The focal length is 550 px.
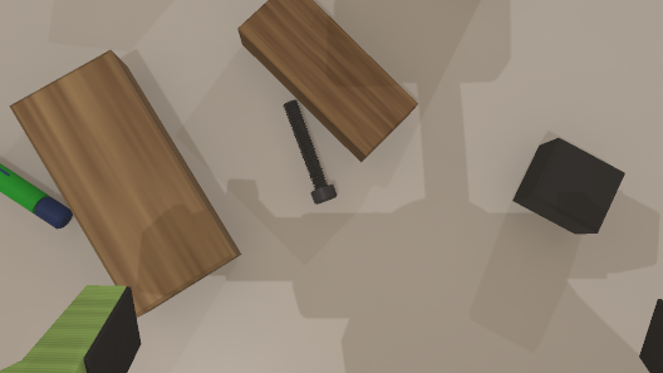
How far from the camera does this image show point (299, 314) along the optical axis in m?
0.210

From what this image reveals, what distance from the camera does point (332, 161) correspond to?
216 millimetres

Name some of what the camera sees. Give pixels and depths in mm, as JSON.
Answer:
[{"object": "bolt", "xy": [309, 155], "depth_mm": 210}, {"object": "block", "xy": [569, 187], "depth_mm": 201}]

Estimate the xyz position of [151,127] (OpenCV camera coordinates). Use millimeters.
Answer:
(-62, -20, 192)

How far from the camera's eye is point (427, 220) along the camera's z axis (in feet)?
0.710

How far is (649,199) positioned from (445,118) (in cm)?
8.9

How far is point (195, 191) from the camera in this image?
0.629ft

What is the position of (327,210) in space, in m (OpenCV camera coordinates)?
(-0.002, 0.009, 0.215)

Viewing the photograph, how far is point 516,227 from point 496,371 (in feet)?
0.182

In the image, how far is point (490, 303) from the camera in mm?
215

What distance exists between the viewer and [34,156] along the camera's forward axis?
8.27 inches

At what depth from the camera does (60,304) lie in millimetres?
206

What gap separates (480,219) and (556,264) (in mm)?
35

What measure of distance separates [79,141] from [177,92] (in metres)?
0.042

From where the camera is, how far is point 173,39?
21.7 cm
